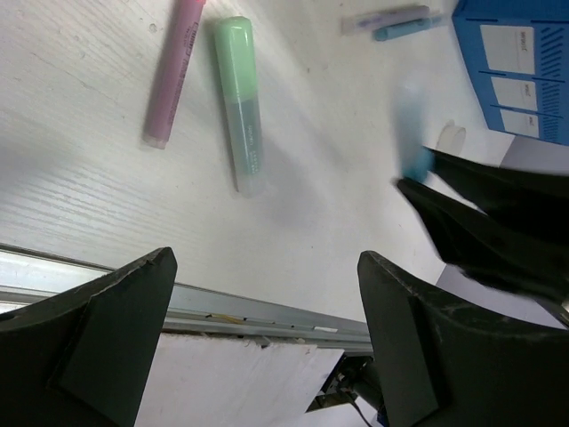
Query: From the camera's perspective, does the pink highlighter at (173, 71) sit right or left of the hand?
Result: left
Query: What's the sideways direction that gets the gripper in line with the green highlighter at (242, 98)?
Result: left
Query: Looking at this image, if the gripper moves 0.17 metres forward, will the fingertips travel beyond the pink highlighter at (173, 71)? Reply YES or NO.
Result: YES
